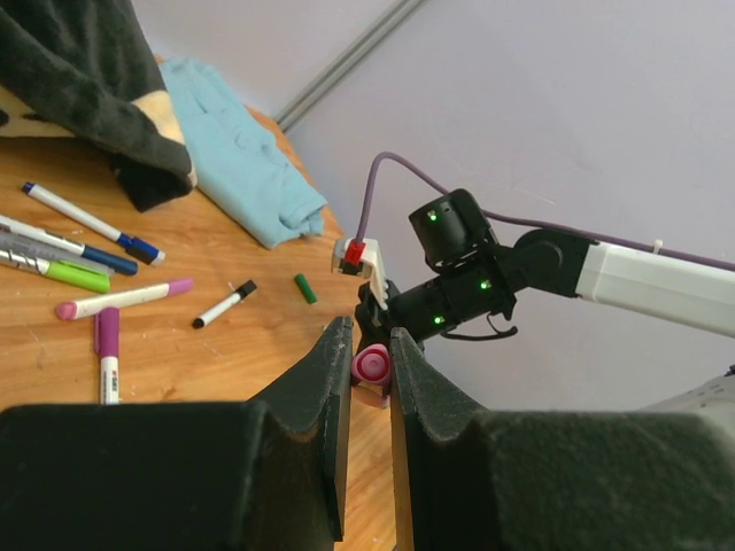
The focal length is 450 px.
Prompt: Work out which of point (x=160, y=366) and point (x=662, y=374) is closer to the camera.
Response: point (x=160, y=366)

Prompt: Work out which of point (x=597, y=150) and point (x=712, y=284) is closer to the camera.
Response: point (x=712, y=284)

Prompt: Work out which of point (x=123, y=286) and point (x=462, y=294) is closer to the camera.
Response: point (x=123, y=286)

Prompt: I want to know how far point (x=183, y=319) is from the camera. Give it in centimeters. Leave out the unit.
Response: 38.5

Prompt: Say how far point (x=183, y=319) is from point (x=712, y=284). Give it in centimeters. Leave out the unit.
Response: 45.7

